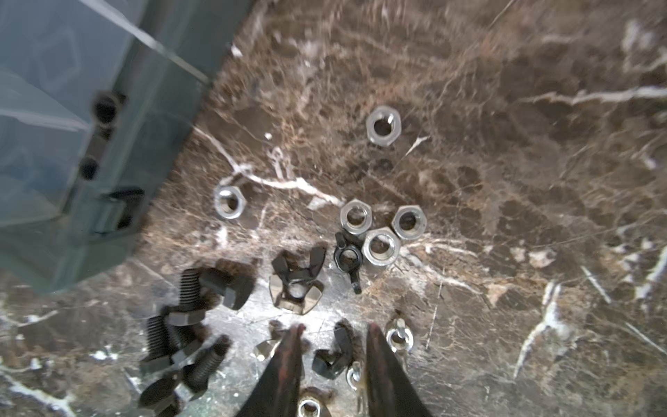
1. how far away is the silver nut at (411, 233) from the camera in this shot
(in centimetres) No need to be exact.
15 cm
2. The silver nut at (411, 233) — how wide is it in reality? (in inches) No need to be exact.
1 in
